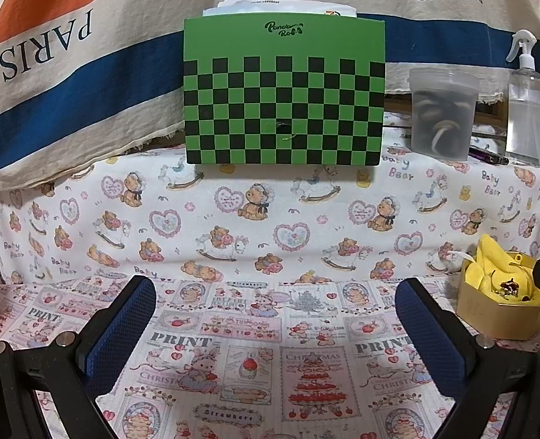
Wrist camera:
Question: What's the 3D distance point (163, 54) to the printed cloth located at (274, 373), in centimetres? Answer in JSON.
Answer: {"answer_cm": 31.6}

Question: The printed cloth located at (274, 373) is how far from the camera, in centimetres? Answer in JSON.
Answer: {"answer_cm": 19.6}

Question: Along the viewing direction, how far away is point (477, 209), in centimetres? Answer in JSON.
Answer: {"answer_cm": 27.5}

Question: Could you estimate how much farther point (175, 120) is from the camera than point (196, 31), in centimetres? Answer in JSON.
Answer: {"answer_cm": 10.5}

